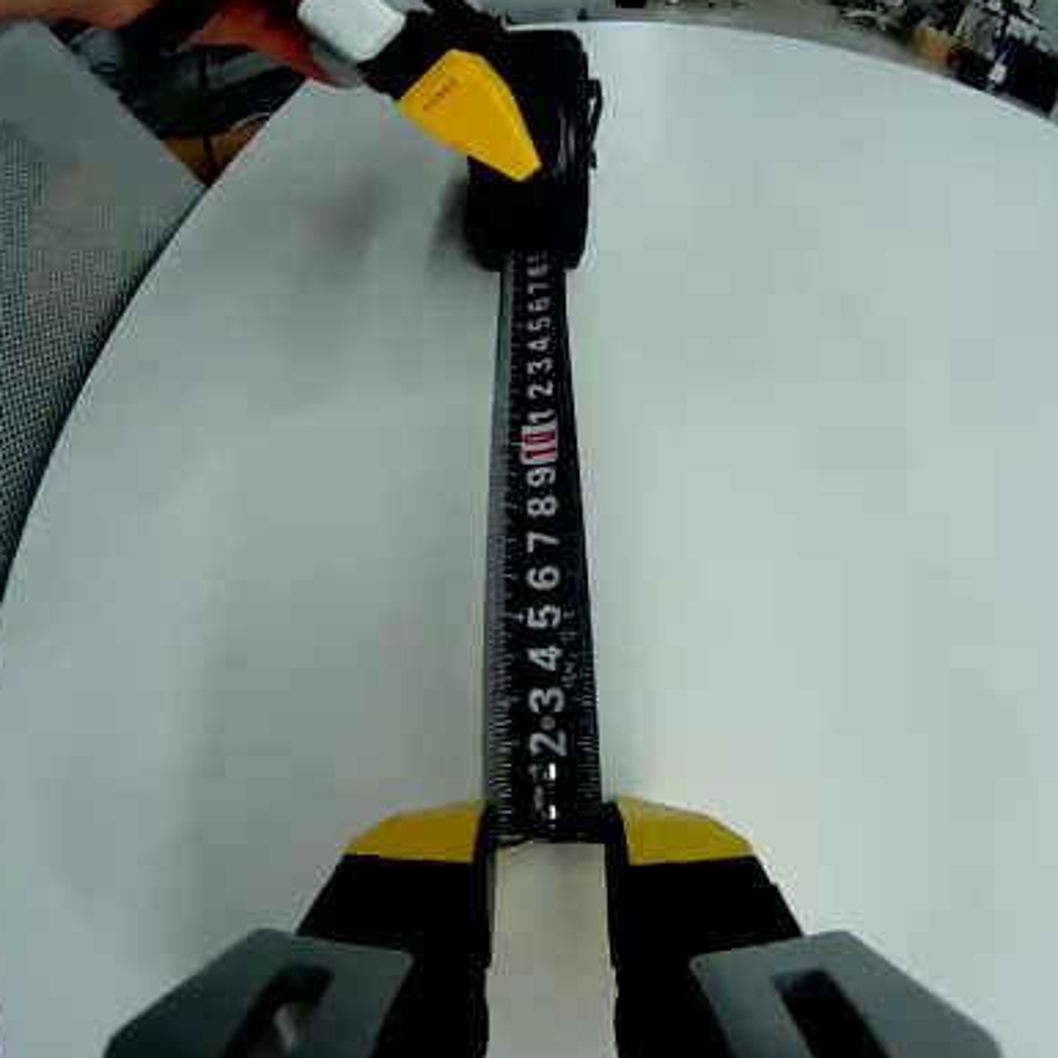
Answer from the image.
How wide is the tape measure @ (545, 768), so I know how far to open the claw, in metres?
Around 0.021 metres.

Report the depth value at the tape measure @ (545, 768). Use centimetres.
Around 11.2 centimetres.

